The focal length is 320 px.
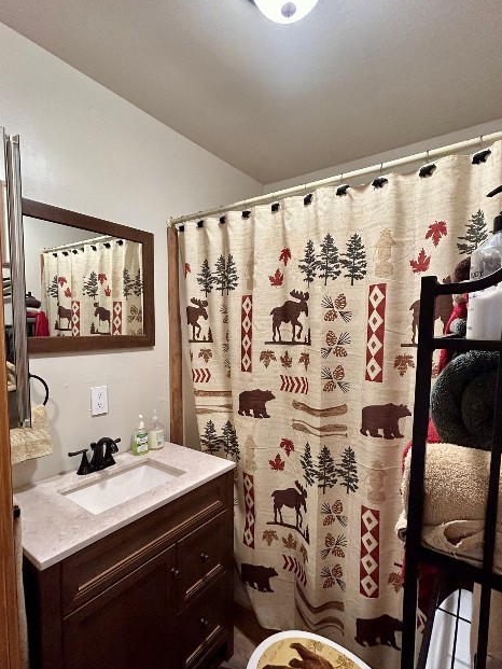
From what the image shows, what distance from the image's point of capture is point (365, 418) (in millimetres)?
1210

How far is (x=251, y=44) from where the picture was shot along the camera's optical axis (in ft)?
3.78

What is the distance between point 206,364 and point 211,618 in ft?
3.52

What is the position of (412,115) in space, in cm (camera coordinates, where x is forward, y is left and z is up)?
(153, -73, 100)

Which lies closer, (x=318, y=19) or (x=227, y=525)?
(x=318, y=19)

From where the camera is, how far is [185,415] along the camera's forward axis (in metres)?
1.79

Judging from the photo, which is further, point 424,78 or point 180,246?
point 180,246

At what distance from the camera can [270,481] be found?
147 centimetres

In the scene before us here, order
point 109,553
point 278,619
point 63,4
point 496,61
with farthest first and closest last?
1. point 278,619
2. point 496,61
3. point 63,4
4. point 109,553

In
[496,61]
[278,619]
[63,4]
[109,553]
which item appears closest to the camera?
[109,553]

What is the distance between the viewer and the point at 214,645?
4.04ft

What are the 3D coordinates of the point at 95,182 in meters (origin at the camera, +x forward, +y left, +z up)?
(1.37, 0.67, 0.64)

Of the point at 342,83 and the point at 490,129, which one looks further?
the point at 490,129

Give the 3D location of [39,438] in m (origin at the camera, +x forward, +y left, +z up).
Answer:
(1.06, 0.74, -0.37)

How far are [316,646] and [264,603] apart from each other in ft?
2.10

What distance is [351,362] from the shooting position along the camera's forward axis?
126 centimetres

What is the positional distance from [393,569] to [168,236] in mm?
1784

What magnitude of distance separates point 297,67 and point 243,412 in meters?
1.42

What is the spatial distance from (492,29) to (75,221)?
159 centimetres

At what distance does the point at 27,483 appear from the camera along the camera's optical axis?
1127 mm

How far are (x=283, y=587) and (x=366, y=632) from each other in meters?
0.38

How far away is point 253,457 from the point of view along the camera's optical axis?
1.50m

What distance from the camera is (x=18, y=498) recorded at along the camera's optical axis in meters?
1.04
